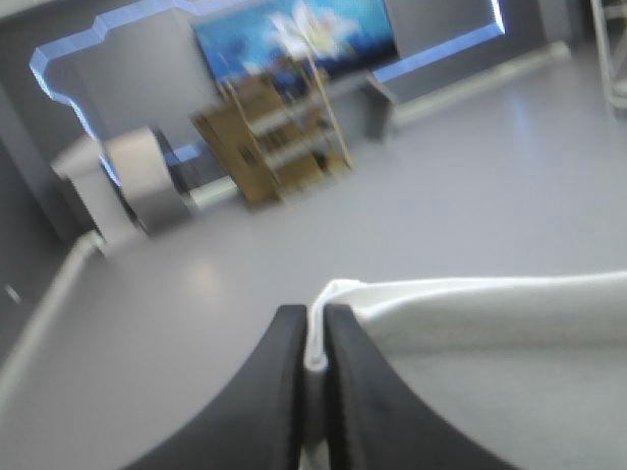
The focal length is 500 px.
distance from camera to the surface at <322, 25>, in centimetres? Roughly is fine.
475
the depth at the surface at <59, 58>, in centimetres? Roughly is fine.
483
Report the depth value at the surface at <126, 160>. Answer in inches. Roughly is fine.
185
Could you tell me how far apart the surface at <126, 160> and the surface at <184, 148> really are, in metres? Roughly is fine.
0.68
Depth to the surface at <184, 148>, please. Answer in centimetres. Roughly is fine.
520
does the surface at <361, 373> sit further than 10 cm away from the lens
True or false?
False.
